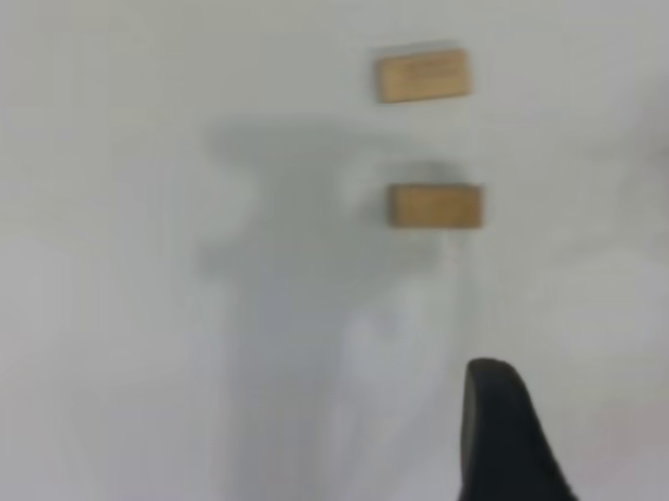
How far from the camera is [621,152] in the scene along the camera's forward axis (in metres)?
0.502

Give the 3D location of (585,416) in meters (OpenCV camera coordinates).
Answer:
(0.178, 0.118, 0.512)

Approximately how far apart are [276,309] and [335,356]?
54 mm

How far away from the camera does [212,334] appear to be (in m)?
0.515

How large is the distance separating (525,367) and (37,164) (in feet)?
1.221

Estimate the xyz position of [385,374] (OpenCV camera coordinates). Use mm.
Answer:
(37, 89, 514)

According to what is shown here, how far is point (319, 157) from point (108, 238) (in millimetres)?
159

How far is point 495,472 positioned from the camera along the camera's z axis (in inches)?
3.58

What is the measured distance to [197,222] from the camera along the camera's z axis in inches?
20.12

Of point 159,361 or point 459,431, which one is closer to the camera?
point 459,431

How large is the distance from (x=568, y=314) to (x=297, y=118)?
0.236 metres

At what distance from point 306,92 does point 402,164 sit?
0.084m

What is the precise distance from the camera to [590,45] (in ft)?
1.635

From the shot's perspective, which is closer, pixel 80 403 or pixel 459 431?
pixel 459 431

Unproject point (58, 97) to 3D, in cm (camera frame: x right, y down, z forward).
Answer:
(-19.2, -10.7, 50.8)

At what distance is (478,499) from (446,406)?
23 mm

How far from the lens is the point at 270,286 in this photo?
513 millimetres

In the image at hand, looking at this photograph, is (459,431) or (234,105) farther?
(234,105)

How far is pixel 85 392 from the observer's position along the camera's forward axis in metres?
0.519

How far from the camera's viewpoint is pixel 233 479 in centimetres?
52.0

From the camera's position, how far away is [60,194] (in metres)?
0.512
